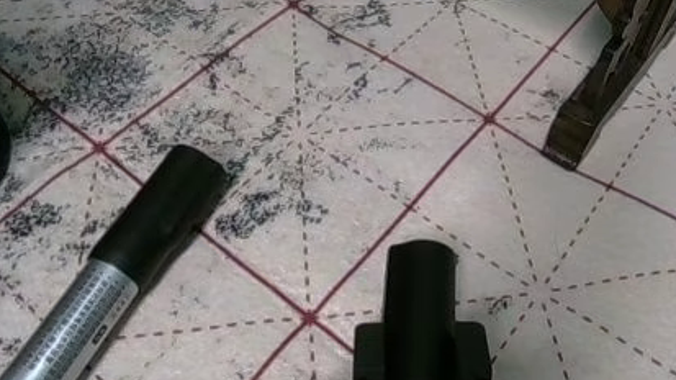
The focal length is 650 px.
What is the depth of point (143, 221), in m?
0.190
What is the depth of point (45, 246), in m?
0.201
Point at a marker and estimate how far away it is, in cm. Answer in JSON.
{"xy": [184, 189], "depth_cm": 20.0}
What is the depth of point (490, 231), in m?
0.210
